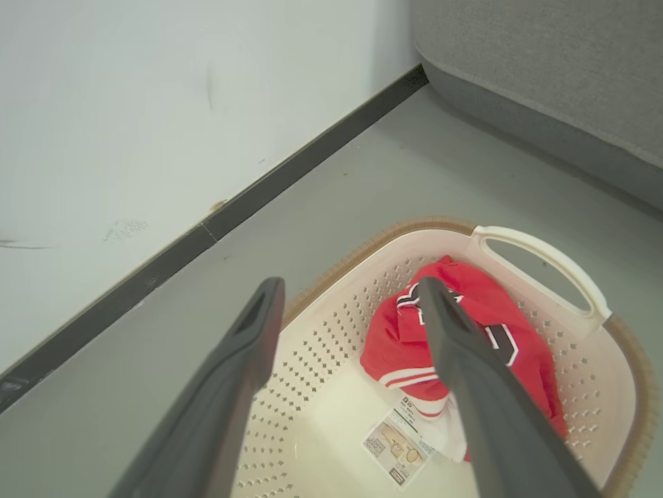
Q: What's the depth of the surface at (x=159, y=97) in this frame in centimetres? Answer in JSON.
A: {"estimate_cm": 35.0}
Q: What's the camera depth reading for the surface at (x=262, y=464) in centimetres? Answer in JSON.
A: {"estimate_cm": 29.5}
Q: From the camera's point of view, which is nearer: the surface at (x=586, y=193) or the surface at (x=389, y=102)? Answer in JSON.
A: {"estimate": "surface at (x=586, y=193)"}
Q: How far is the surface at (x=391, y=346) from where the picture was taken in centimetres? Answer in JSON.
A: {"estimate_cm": 29.0}
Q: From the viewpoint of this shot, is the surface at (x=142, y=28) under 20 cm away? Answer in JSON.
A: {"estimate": false}
